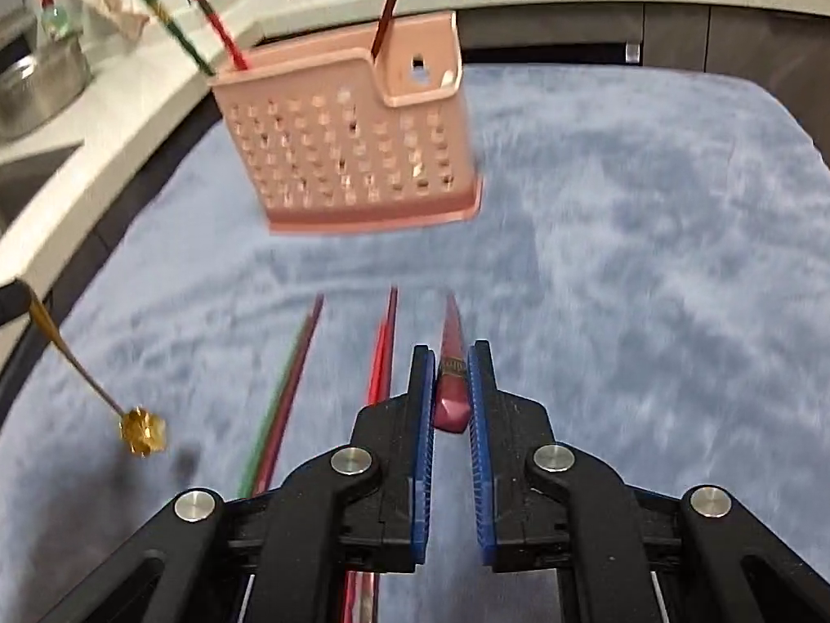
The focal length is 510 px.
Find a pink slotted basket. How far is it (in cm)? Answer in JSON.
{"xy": [347, 142], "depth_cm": 35.2}
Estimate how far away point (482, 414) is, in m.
0.090
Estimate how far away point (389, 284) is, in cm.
35.1
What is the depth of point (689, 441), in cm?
23.0
